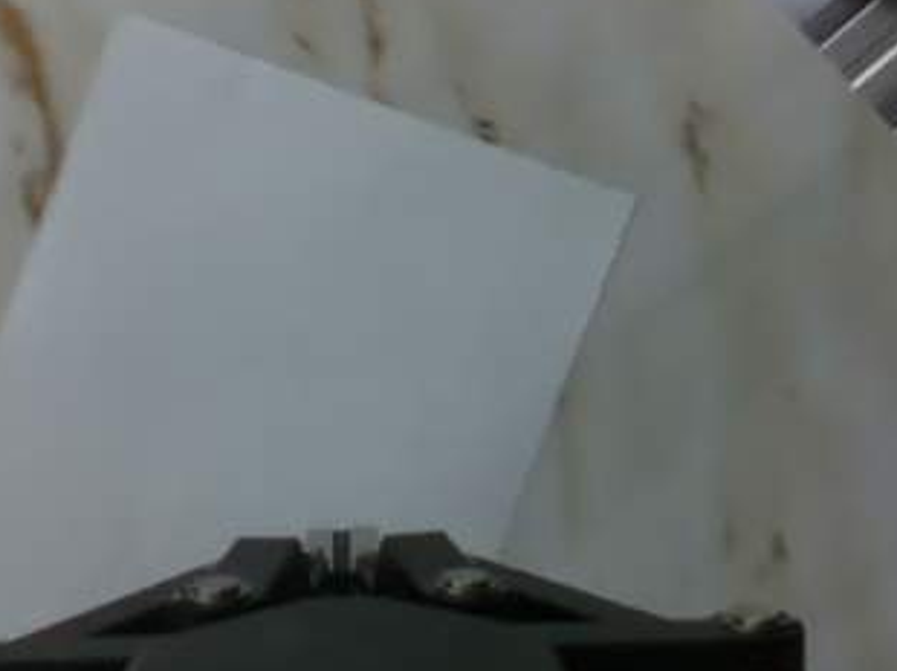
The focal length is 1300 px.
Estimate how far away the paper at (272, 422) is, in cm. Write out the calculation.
Real size ≈ 20.4 cm
Edge pixels: (7, 318), (508, 515)
Size in pixels = √((508 − 7)² + (515 − 318)²) = 538 px
Depth = focal length × real size / size in pixels = 1300 × 20.4 / 538 = 49.3 cm
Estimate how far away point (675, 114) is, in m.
0.48
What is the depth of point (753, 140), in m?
0.47
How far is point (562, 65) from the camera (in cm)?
48.1
